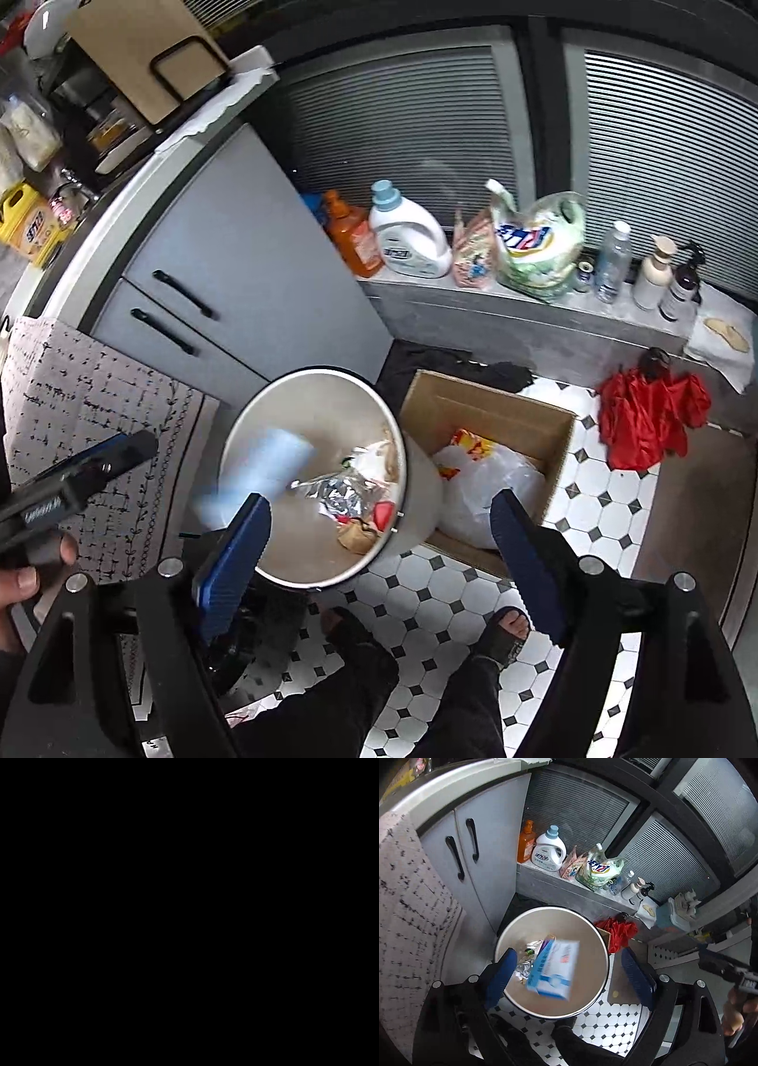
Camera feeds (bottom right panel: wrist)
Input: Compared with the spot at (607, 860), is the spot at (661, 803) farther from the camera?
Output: No.
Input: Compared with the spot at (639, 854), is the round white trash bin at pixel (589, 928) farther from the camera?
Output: No.
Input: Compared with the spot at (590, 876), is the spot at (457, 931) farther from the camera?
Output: No.
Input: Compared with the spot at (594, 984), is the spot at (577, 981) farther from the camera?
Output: Yes.
